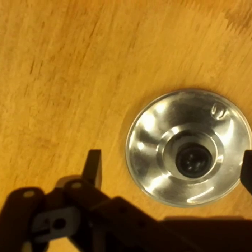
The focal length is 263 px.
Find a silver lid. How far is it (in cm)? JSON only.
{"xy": [189, 147], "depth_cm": 18.4}
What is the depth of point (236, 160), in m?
0.20
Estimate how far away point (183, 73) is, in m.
0.19
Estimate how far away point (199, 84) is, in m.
0.19
